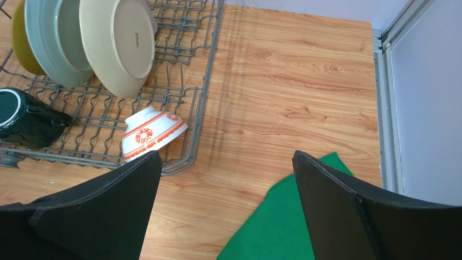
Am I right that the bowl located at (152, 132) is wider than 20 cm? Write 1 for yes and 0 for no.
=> 0
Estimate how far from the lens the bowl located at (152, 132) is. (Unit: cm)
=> 33.4 cm
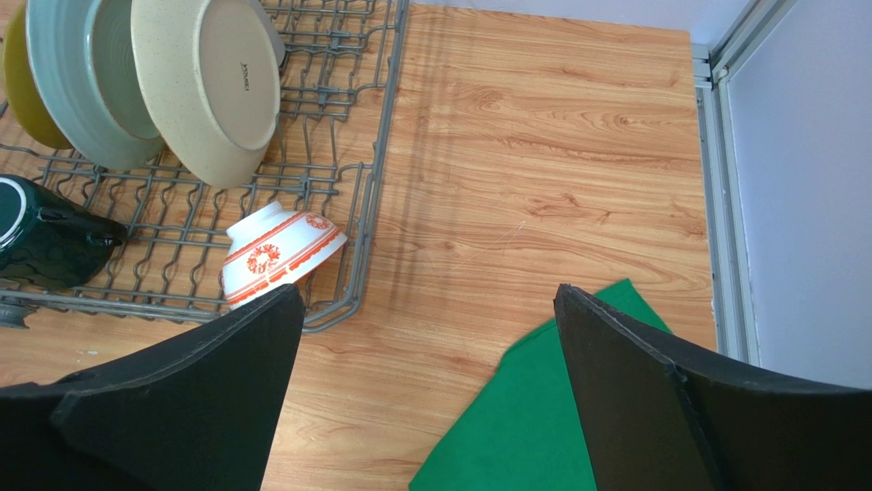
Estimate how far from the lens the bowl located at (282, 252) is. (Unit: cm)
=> 33.2 cm
